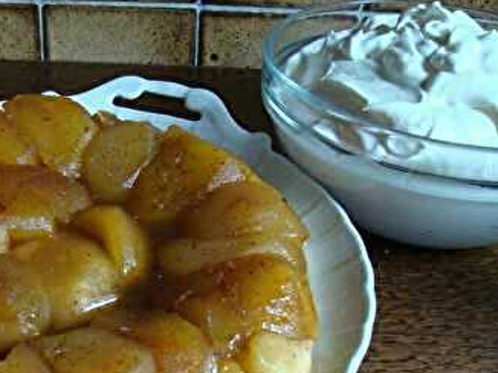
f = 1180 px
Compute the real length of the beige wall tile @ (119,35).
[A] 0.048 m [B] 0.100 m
B
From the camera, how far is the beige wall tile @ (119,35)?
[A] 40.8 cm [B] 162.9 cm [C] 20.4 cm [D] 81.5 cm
D
